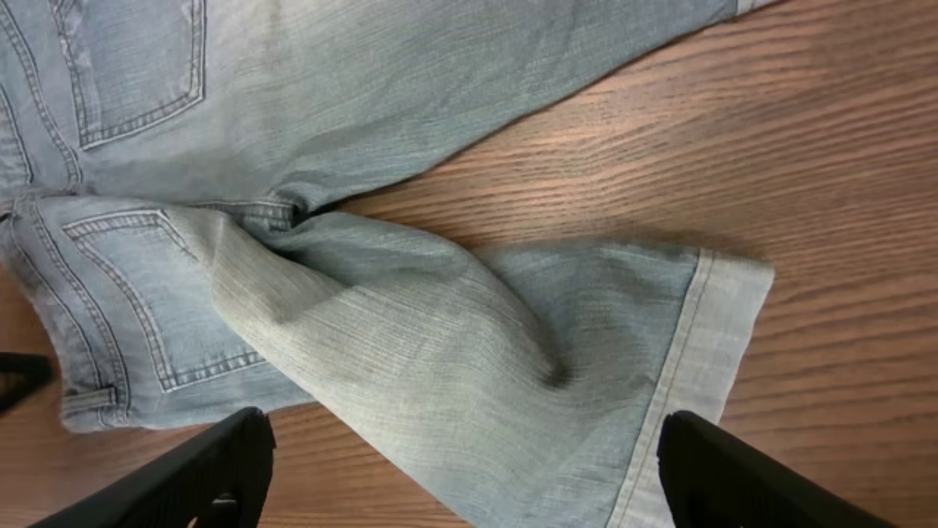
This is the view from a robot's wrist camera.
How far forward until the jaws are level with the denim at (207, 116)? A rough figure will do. 25 centimetres.
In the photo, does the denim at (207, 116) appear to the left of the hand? Yes.
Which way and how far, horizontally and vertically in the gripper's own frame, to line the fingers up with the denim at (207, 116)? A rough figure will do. Left: 17 centimetres, then up: 3 centimetres.
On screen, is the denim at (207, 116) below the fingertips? No.
